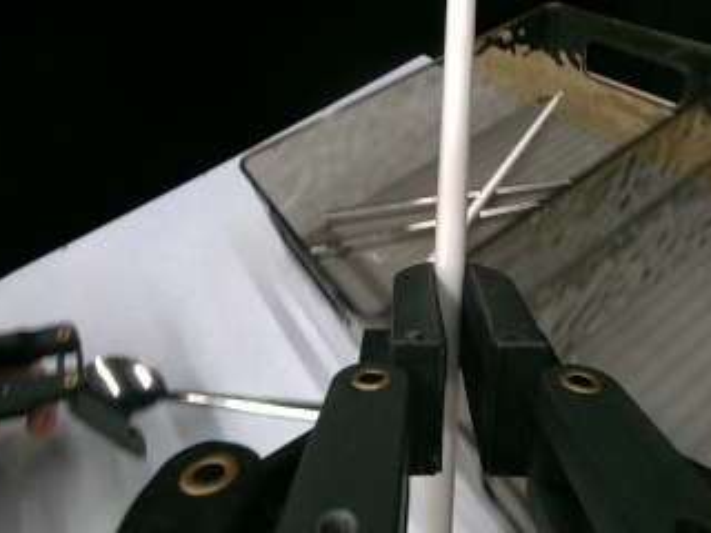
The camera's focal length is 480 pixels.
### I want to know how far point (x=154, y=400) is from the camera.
I'd say 29.3 centimeters.

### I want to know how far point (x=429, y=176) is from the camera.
I'd say 36.1 centimeters.

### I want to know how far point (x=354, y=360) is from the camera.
I'd say 27.5 centimeters.

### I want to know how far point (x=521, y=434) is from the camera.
I'd say 7.1 centimeters.

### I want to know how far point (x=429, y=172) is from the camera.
I'd say 36.4 centimeters.

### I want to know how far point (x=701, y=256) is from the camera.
I'd say 25.8 centimeters.

